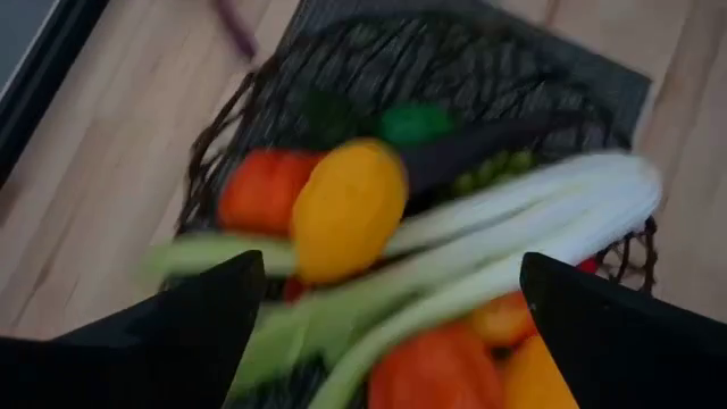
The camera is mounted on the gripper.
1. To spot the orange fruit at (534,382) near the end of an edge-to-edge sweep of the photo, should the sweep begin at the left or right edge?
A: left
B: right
A: left
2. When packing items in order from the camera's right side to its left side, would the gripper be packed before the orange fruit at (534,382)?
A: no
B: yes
A: no
